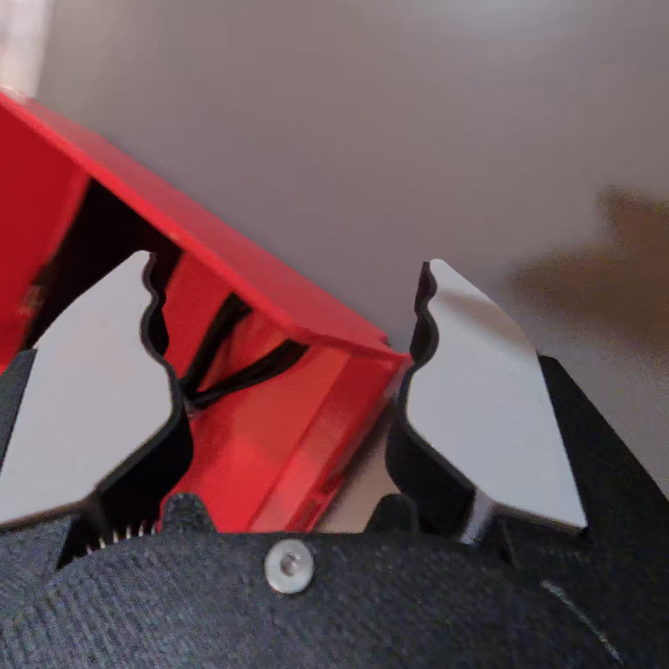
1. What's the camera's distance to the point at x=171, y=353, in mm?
252 mm
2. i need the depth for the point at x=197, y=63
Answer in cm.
23.2 cm
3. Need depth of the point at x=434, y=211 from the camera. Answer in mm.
182 mm
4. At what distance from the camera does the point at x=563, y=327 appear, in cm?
16.6 cm
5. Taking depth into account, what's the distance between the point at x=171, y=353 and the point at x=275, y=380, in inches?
3.0 in
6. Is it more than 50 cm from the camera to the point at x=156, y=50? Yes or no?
no
